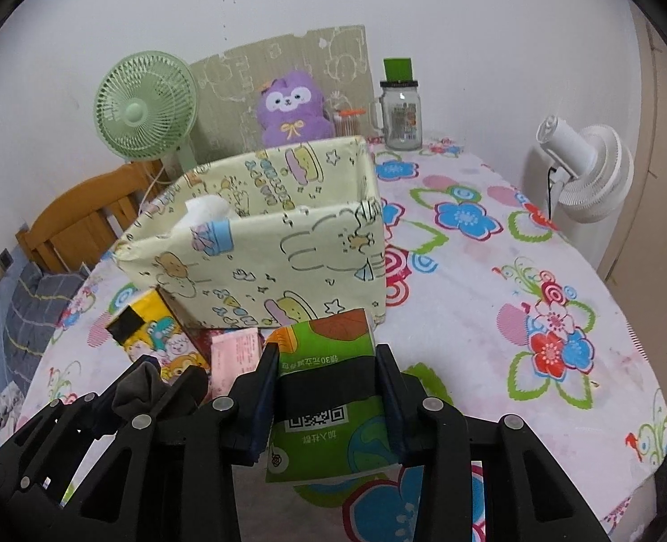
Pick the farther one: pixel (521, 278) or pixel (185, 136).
pixel (185, 136)
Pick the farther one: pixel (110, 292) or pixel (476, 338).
pixel (110, 292)
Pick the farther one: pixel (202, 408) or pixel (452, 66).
pixel (452, 66)
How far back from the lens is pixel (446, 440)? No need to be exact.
roughly 6 cm
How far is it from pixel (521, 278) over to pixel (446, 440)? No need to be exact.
roughly 21 cm
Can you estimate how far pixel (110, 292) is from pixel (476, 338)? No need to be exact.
roughly 43 cm
